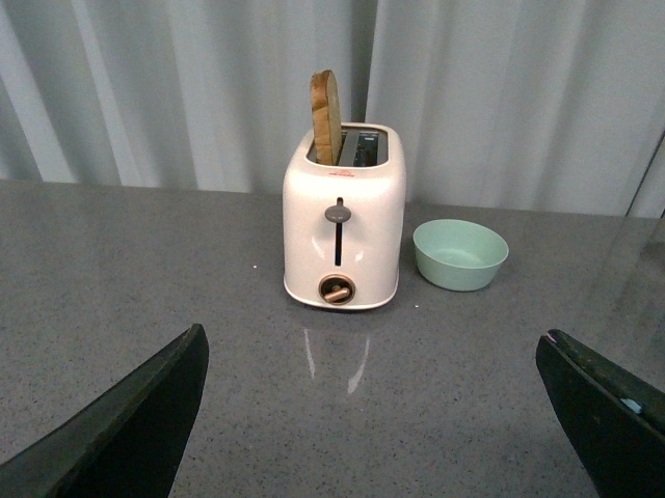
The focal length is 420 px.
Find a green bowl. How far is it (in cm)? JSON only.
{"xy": [460, 254], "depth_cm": 57.9}
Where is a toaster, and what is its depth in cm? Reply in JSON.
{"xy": [343, 208], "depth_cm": 38.6}
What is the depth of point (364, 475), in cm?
31.3
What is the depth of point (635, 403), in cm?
7.2
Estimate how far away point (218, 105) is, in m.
0.665
